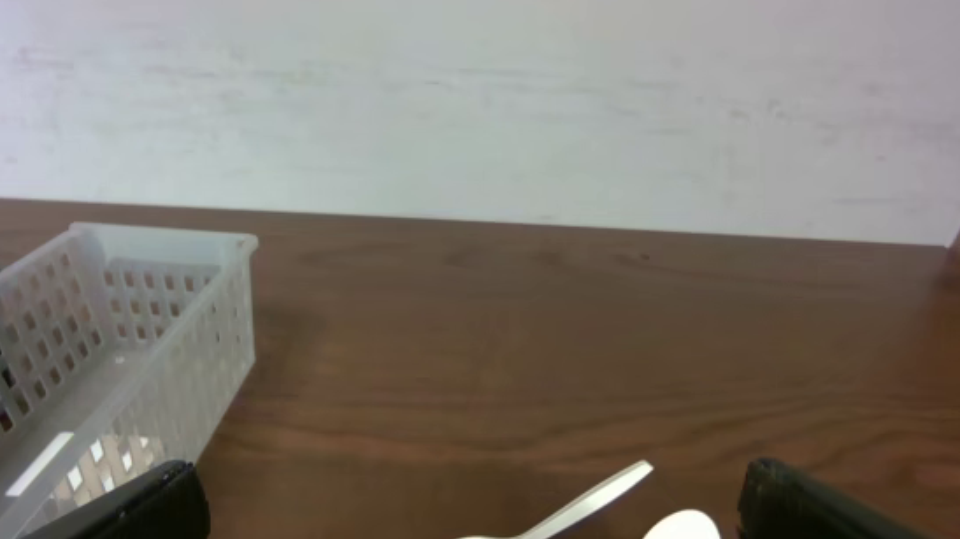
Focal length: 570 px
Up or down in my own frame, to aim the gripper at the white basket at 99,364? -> down
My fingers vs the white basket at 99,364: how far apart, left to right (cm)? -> left: 24.5cm
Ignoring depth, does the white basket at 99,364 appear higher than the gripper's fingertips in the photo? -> yes
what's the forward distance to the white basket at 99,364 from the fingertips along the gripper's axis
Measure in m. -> 0.252m
